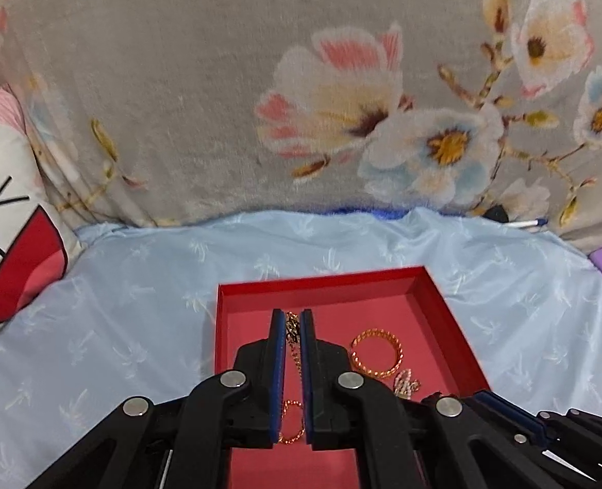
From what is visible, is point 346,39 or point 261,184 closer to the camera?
point 346,39

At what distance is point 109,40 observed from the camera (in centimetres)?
26.1

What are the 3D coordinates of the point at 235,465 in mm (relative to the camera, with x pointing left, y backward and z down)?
(55, -222, 192)

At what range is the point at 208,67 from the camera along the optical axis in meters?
0.307

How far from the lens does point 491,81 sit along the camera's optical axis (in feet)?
1.017

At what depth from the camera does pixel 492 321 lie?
0.343 meters

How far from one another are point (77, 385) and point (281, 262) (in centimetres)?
29.3

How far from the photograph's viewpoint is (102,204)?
1.437 ft

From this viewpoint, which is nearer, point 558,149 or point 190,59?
point 190,59

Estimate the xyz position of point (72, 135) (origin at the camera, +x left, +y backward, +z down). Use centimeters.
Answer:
(32.6, -34.7, -15.4)

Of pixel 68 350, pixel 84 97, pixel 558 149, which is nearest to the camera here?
pixel 68 350

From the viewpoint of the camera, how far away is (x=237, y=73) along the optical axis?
12.44 inches

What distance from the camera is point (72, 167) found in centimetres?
38.7

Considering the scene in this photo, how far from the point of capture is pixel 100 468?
0.046m

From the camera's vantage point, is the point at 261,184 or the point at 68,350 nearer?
the point at 68,350

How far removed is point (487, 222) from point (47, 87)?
0.707 meters

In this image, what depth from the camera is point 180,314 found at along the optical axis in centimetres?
34.4

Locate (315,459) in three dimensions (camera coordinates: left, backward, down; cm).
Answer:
(-1.4, -23.1, 18.8)

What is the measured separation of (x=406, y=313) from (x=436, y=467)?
1.075ft

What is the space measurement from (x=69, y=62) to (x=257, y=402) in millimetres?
433

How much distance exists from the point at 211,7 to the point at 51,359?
0.437m

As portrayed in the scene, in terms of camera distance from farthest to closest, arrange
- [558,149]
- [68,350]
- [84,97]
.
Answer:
1. [558,149]
2. [84,97]
3. [68,350]

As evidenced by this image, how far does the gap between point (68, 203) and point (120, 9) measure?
1.128ft
